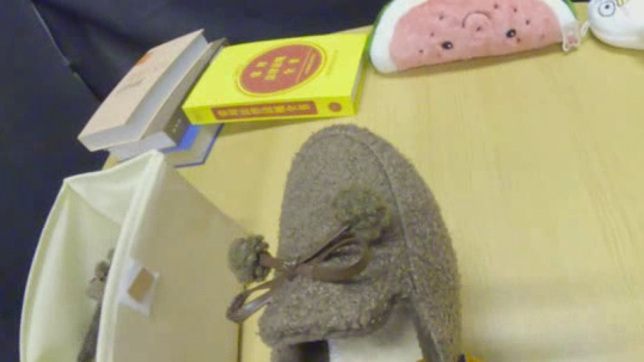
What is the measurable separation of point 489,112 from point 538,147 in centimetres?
9.0

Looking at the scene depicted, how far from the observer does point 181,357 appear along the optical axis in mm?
284

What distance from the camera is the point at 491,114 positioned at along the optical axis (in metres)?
0.432

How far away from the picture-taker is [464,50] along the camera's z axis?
479 millimetres

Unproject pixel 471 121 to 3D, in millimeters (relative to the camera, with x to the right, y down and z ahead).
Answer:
(177, -85, 436)

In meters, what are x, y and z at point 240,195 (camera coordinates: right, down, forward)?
(-0.107, 0.020, 0.493)

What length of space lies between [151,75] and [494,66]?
589 millimetres

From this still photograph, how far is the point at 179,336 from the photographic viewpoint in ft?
0.963

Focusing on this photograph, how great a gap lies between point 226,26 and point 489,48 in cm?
64.7

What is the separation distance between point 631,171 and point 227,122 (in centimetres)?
58.2

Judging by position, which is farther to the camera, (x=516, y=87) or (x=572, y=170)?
(x=516, y=87)

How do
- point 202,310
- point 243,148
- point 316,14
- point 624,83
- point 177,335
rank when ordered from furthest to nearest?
point 316,14
point 243,148
point 624,83
point 202,310
point 177,335

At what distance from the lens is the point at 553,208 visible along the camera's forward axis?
1.047 ft

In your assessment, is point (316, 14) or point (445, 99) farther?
point (316, 14)

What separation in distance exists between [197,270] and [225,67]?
40.7 centimetres

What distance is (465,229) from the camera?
34.5 cm

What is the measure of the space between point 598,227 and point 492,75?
0.294 m

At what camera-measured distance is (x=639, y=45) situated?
1.224 ft

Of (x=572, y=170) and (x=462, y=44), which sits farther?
(x=462, y=44)

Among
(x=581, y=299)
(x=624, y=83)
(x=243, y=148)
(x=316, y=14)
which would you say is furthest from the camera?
(x=316, y=14)

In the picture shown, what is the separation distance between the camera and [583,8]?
1.609ft

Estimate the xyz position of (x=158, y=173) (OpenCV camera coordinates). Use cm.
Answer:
(-15.1, -0.8, 32.4)

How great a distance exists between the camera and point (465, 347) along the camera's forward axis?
269 millimetres
